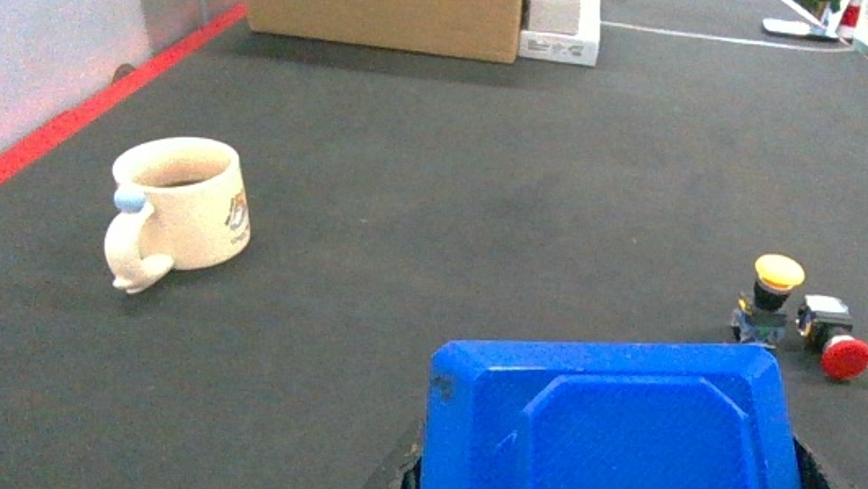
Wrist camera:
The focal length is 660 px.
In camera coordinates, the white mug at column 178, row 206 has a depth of 21.2in.
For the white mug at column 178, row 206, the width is 4.4in.
